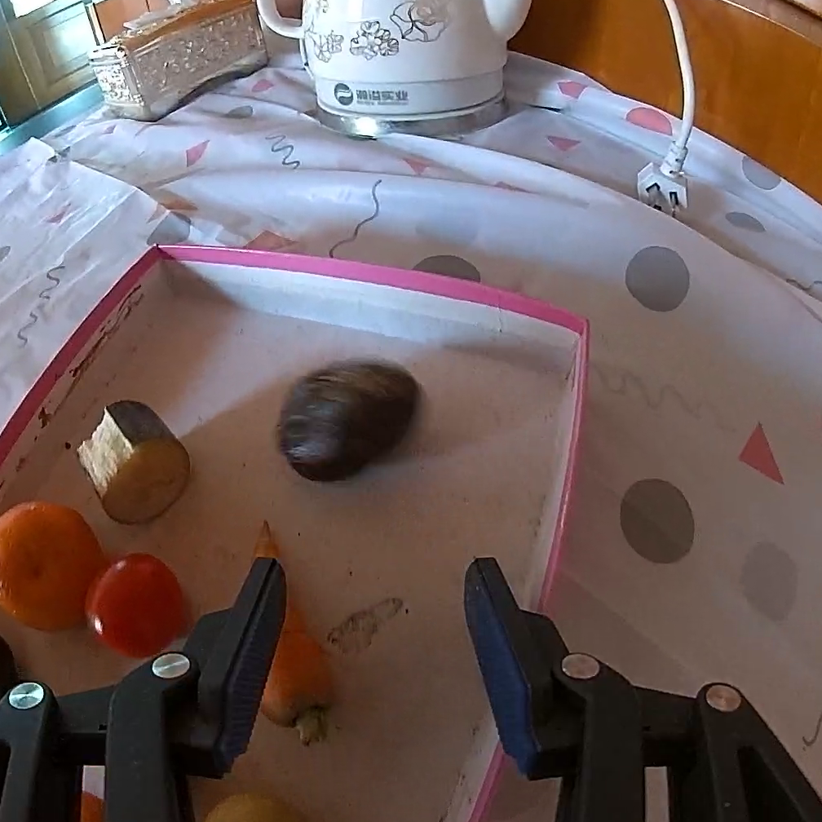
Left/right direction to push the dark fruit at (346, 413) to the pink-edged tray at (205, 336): left.
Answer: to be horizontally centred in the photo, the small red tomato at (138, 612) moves right.
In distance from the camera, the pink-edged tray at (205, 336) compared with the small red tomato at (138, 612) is farther.
